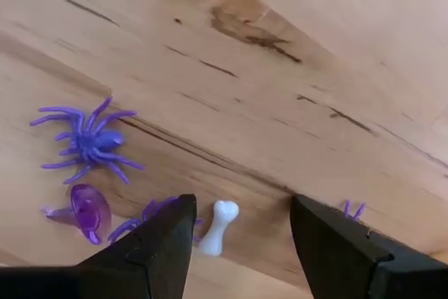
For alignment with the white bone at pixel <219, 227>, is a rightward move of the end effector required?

no

